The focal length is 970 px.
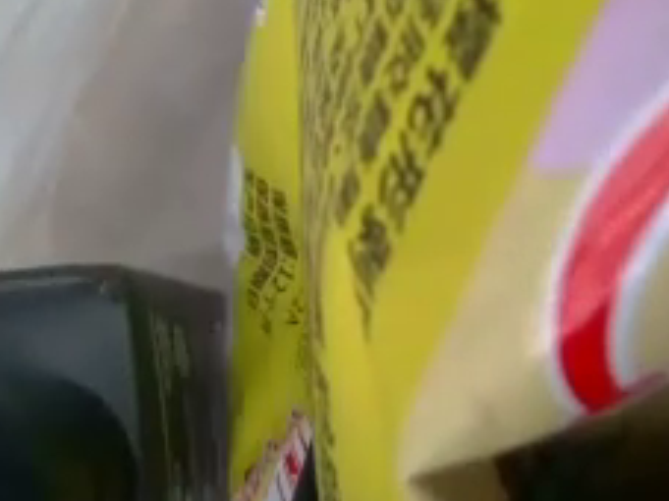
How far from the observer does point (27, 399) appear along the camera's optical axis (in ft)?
0.384

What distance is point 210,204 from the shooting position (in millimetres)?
233

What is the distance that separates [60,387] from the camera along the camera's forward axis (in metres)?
0.127

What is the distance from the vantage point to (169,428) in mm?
141

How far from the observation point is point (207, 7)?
0.690 ft

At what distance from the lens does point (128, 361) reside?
0.136m

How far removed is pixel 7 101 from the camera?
6.99 inches

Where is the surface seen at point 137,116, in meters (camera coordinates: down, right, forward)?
(-0.028, -0.041, 0.212)

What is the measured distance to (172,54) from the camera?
8.31 inches

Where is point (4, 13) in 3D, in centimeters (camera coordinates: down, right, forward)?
(-3.9, -5.5, 16.9)

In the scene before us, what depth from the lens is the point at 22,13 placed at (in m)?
0.171

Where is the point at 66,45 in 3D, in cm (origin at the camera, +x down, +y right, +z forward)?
(-3.7, -4.8, 18.3)
